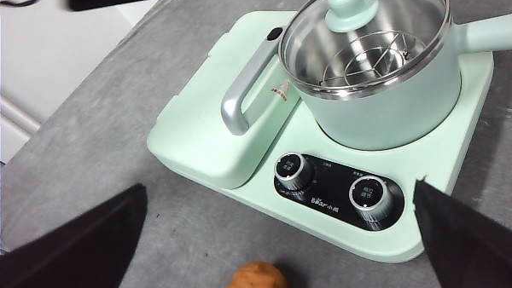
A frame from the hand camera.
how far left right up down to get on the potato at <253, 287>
Left: 2.4 centimeters, down: 20.5 centimeters

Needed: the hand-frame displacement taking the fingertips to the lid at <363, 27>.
Right: 7.6 centimeters, up: 0.9 centimeters, forward: 24.9 centimeters

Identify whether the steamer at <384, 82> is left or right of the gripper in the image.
Right

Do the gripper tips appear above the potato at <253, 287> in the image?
Yes

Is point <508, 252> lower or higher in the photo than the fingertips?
Lower

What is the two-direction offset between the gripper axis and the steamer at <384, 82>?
Right: 8.1 centimeters, down: 2.2 centimeters

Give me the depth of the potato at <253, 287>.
34.3 centimeters

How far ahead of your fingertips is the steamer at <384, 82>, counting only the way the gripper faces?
18.2 centimeters

